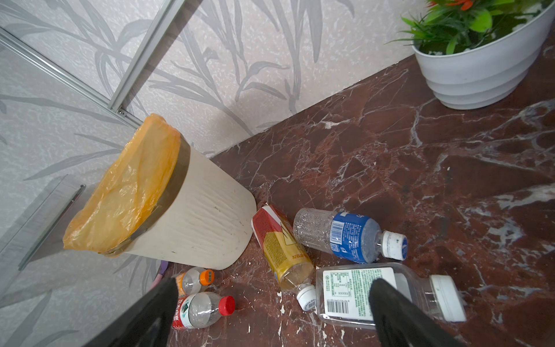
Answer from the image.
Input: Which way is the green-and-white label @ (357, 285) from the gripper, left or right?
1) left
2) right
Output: 2)
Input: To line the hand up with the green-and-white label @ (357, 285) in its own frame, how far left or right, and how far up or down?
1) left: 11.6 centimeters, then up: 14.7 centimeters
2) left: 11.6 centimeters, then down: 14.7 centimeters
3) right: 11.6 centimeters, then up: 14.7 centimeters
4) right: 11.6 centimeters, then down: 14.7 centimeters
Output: 4)
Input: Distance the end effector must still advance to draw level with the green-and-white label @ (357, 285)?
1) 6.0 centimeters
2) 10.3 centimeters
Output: 2)
